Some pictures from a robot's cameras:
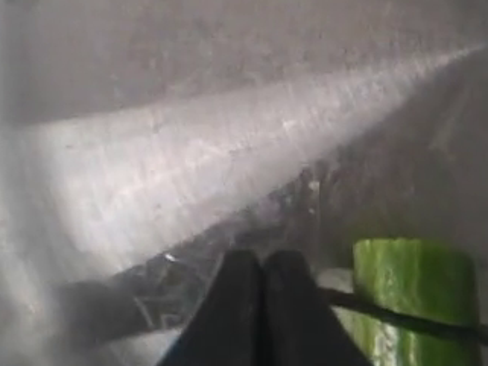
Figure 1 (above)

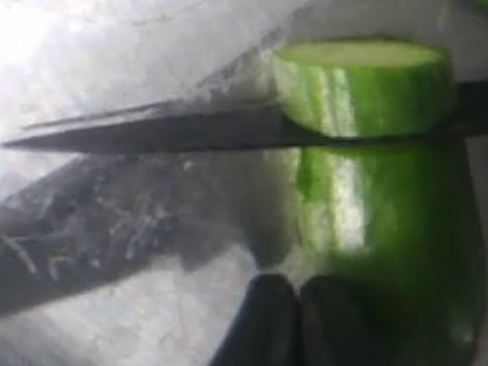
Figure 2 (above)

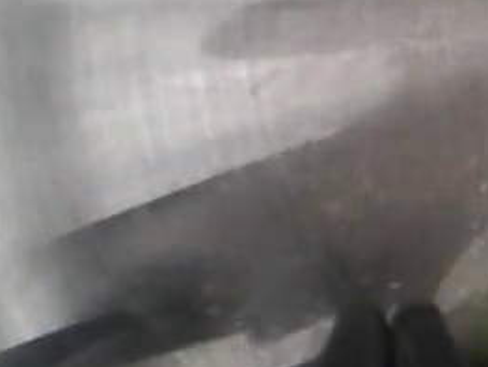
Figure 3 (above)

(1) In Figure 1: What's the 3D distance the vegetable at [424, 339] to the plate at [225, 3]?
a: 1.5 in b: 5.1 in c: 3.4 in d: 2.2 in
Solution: c
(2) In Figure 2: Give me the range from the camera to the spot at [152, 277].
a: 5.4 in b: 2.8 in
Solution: a
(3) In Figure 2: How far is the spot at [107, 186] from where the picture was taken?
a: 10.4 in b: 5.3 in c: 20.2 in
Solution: b
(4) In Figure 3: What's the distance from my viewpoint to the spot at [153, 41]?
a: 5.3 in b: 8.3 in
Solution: a
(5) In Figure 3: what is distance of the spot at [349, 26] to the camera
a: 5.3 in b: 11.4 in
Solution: a
